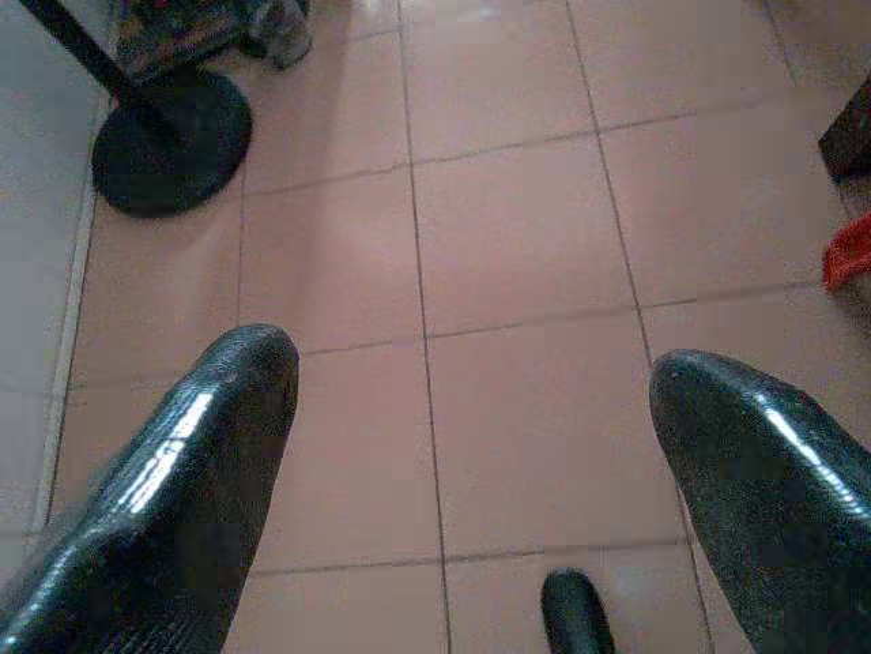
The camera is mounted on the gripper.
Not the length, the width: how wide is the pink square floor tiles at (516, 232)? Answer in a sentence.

Edge to edge, the pink square floor tiles at (516, 232) spans 0.286 m.

